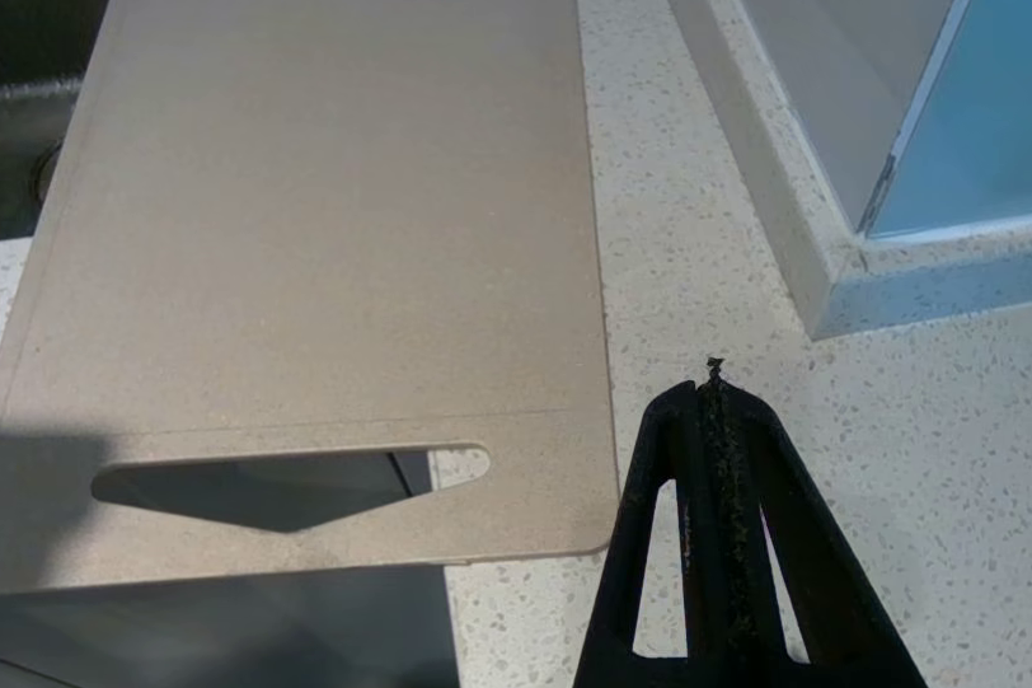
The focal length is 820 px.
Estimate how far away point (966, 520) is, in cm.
32.8
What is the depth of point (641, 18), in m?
0.463
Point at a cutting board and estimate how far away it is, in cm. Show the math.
Pixel: (306, 293)
Edges: (19, 288), (594, 248)
Span in the image = sqrt((594 - 19)**2 + (288 - 248)**2) = 576 px
True span ~ 25.8 cm
Distance from the camera = focal length * true span / span in the image = 820 * 25.8 / 576 = 36.7 cm
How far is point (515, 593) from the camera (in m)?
0.306
